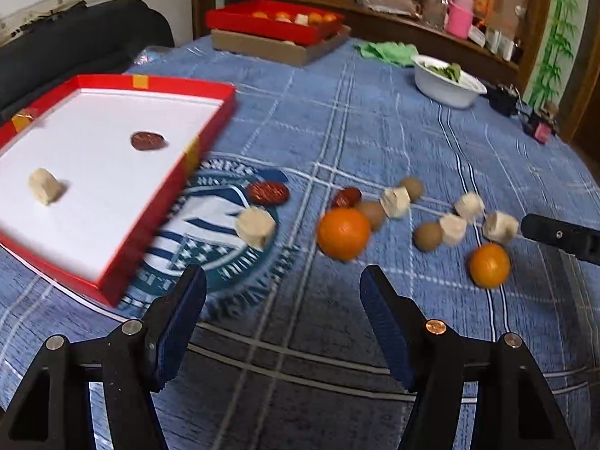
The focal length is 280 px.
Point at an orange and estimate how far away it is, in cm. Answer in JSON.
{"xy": [344, 229], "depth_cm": 16.6}
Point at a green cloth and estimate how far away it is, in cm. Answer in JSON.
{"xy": [392, 52], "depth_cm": 54.2}
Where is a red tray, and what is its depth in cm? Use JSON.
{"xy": [236, 17], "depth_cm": 46.1}
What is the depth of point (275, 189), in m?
0.21
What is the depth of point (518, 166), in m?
0.29
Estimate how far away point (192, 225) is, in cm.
19.3
